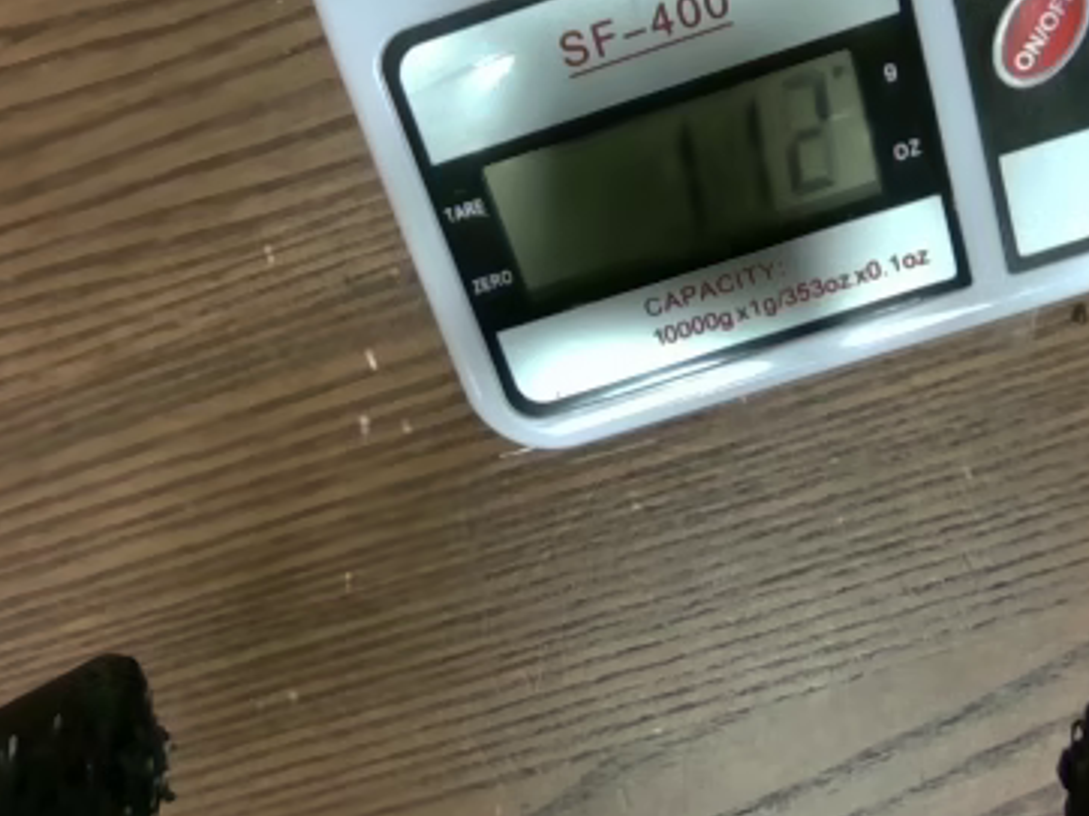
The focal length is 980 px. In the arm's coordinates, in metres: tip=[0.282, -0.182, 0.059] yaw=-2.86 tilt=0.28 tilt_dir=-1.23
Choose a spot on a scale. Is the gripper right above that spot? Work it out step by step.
Scale: at (819, 91)
Spot straight below the gripper: (640, 502)
Offset right in the picture ~ 0.023 m
Offset up in the picture ~ 0.064 m
Picture right, in the arm's axes = (cos(yaw), sin(yaw)) = (cos(-2.86), sin(-2.86)) = (-0.961, -0.278)
Picture up, in the arm's axes = (-sin(yaw), cos(yaw)) = (0.278, -0.961)
Move = offset right * picture right + offset up * picture up = 0.023 * (-0.961, -0.278) + 0.064 * (0.278, -0.961) = (-0.004, -0.068) m
Target = tip + move = (0.282, -0.182) + (-0.004, -0.068) = (0.278, -0.250) m
Distance to move = sqrt((-0.004)**2 + (-0.068)**2) = 0.068 m
Lined up (within 0.02 m)? 0.068 >= 0.02, so no
